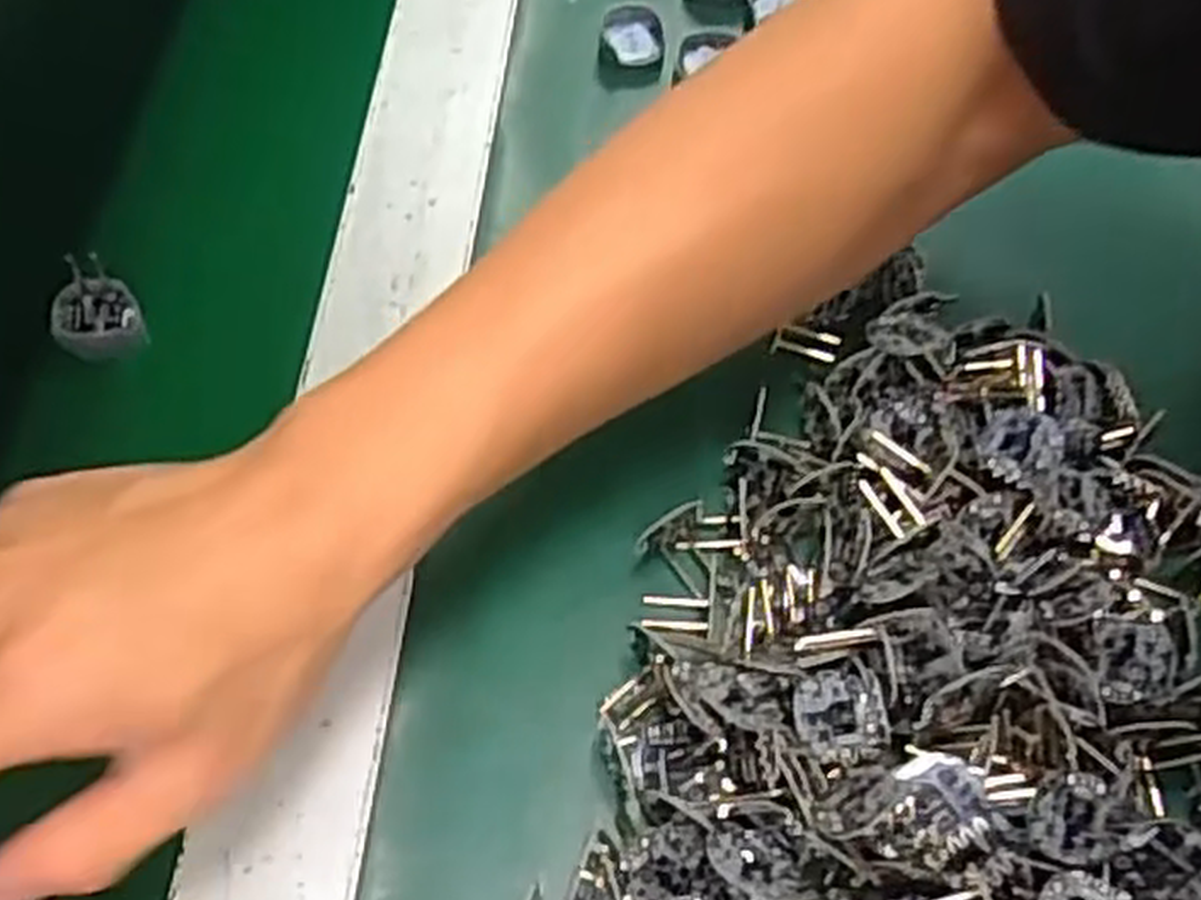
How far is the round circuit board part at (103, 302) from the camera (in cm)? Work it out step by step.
Edge pixels: (91, 257), (91, 361)
Physical size ≈ 3.6 cm
Apparent size = 361 - 257 = 104 px
Focal length ≈ 1190 px
Depth = focal length · physical size / apparent size = 1190 · 3.6 / 104 = 41.2 cm
